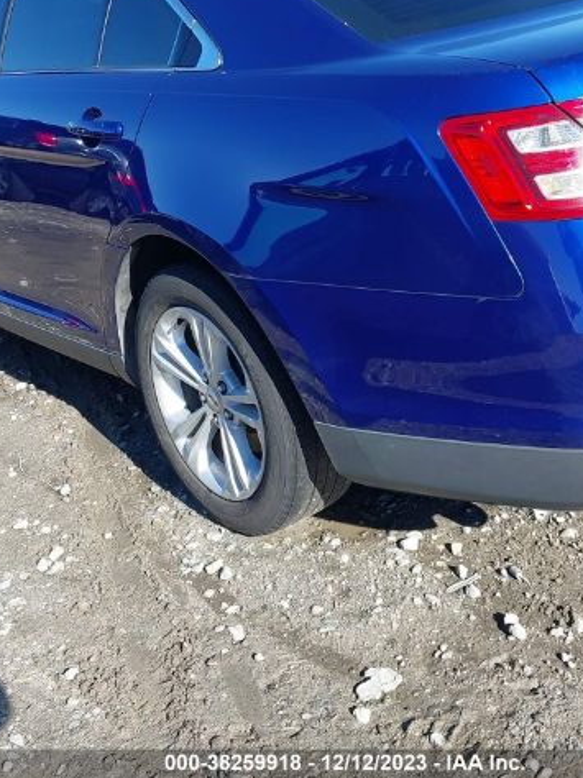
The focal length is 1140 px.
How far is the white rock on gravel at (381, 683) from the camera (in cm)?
257.3
